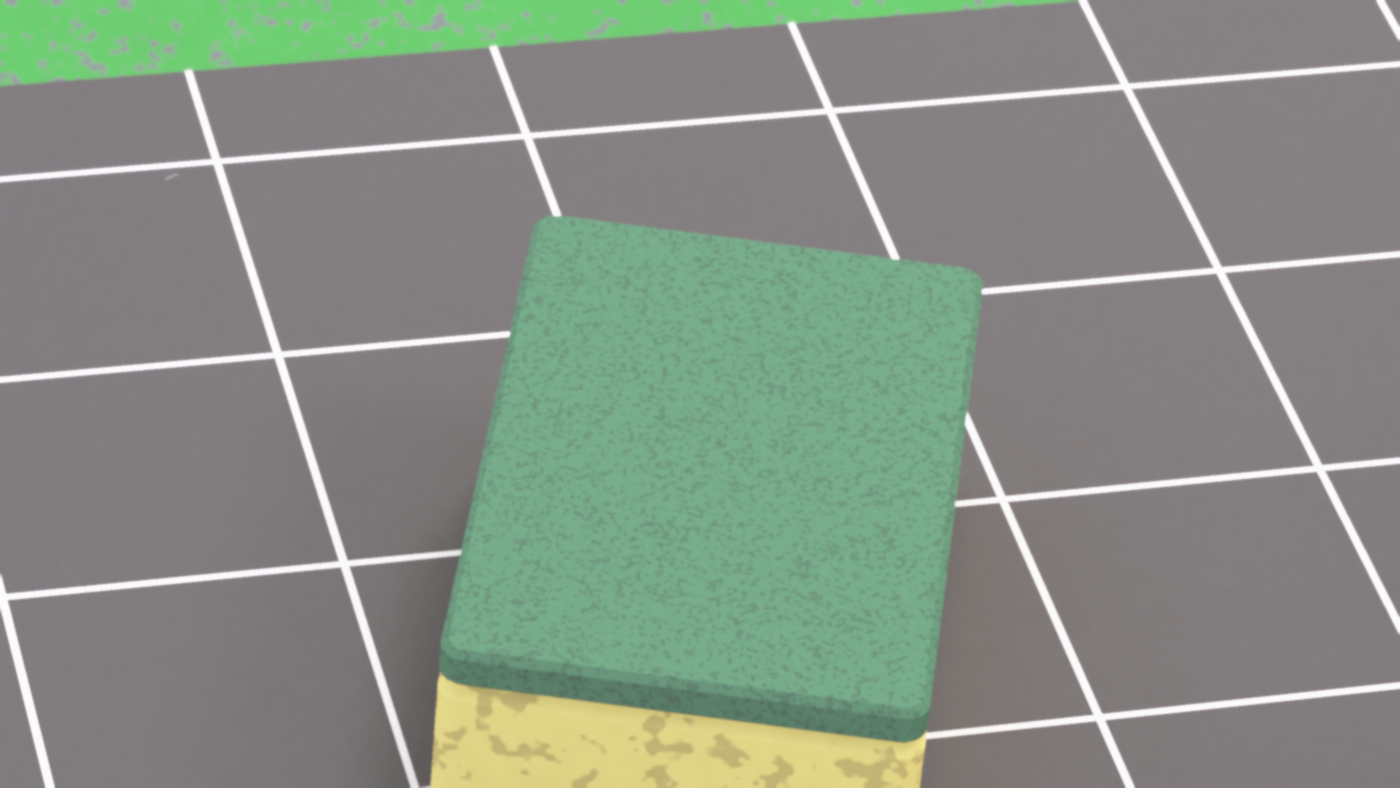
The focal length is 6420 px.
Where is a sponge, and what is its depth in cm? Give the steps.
Pixel: (708, 518)
Endpoints: (473, 498), (948, 558)
Size in the image = sqrt((948 - 473)^2 + (558 - 498)^2) = 479 px
True size: about 6.4 cm
Depth = focal length * true size / size in the image = 6420 * 6.4 / 479 = 85.8 cm
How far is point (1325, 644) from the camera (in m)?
0.906
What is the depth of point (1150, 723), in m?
0.889
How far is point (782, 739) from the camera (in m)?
0.832
